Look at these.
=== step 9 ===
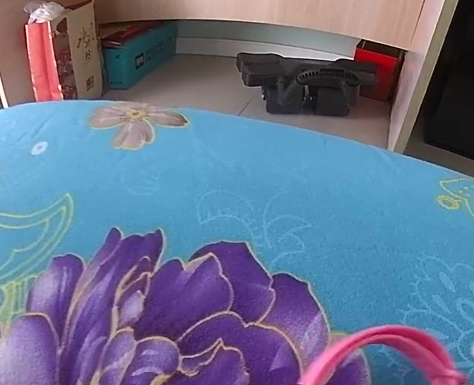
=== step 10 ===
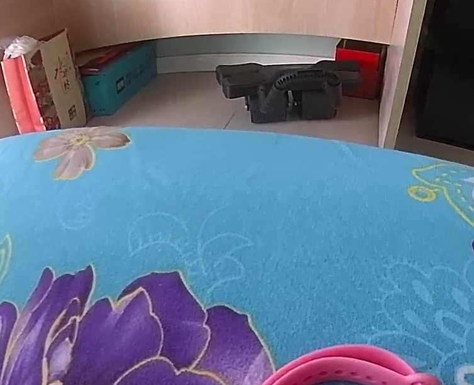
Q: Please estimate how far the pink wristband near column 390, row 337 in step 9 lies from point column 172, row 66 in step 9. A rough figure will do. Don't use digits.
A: one thousand four hundred sixty-two millimetres
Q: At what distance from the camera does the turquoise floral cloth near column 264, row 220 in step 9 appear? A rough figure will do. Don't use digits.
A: one hundred ninety-two millimetres
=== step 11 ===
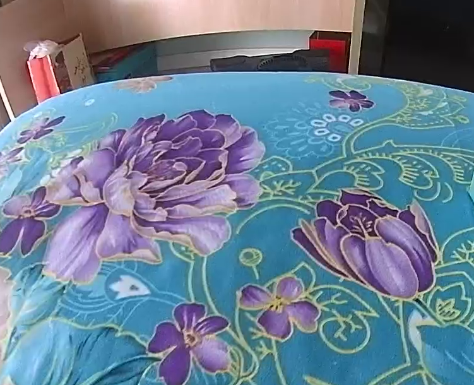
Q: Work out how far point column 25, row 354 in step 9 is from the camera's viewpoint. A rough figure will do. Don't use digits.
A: one hundred forty-one millimetres
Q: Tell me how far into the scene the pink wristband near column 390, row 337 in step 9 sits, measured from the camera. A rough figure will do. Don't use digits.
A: one hundred twenty-four millimetres
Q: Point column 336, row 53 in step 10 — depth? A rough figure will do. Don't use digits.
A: one thousand one hundred sixty-three millimetres
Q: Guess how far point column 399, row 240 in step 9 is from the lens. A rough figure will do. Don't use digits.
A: one hundred seventy-seven millimetres
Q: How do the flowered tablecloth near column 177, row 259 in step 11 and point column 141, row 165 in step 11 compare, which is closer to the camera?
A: the flowered tablecloth near column 177, row 259 in step 11
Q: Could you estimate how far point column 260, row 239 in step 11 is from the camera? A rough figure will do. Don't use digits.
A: two hundred forty millimetres
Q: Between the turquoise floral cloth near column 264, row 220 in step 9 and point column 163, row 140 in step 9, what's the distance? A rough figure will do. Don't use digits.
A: ninety-eight millimetres
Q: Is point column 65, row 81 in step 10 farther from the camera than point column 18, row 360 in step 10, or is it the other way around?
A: point column 65, row 81 in step 10
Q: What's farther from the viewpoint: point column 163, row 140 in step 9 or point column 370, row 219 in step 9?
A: point column 163, row 140 in step 9
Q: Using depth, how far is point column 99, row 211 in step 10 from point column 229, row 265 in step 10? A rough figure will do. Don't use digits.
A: eighty-one millimetres
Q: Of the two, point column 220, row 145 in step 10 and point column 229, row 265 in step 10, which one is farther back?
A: point column 220, row 145 in step 10
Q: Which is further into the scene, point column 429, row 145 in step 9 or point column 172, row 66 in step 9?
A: point column 172, row 66 in step 9
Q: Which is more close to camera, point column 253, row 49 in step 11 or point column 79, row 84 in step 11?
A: point column 79, row 84 in step 11
